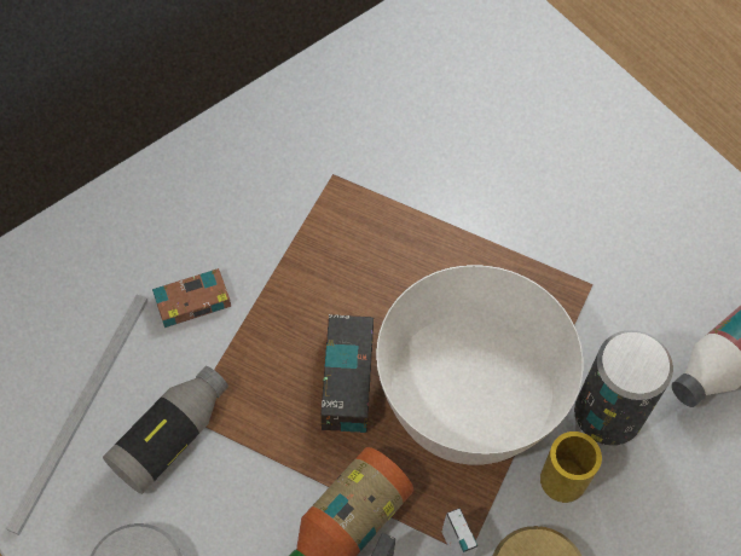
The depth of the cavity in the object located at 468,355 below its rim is 0.073 m.
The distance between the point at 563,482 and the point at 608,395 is 0.088 m.
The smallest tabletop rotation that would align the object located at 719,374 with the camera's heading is 48°.
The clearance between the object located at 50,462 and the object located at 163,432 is 0.048 m.
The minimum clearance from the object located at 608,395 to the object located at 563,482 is 0.026 m.
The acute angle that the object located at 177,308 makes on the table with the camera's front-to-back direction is 67°.
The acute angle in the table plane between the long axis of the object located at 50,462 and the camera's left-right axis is 68°.
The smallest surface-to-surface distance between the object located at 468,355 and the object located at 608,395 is 0.005 m.
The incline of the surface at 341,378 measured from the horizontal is 0°.
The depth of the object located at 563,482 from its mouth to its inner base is 0.059 m.
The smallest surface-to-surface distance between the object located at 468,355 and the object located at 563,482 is 0.008 m.
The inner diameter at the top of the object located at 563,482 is 0.036 m.
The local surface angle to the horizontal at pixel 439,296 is 77°.
